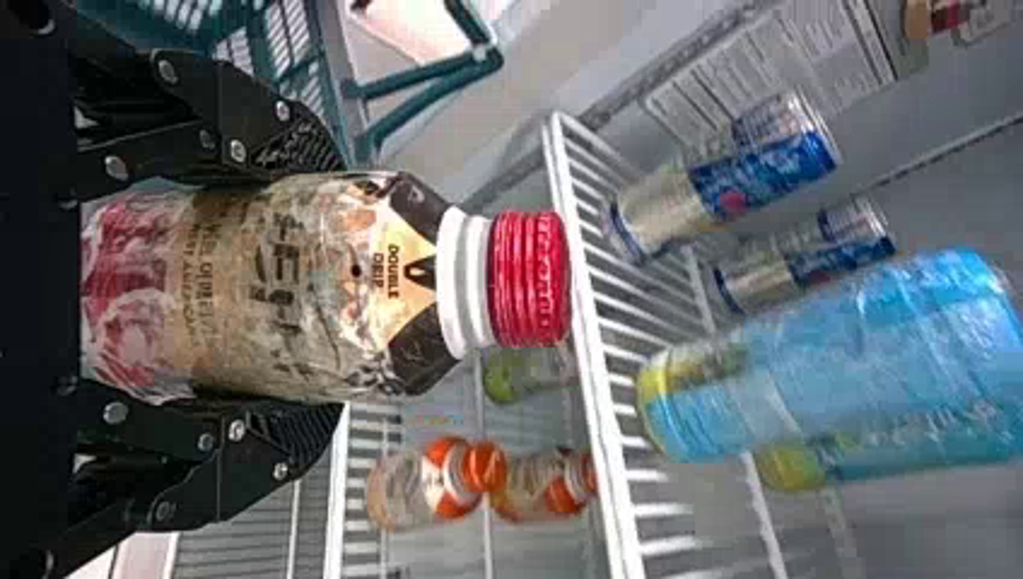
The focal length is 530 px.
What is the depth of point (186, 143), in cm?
11.0
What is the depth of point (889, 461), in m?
0.32
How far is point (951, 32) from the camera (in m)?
0.35
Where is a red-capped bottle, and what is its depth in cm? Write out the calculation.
Location: (548, 488)
Edges: (540, 455), (545, 520)
Size in pixels = √((545 − 540)² + (520 − 455)²) = 65 px
True size ≈ 6.1 cm
Depth = focal length × true size / size in pixels = 530 × 6.1 / 65 = 49.7 cm
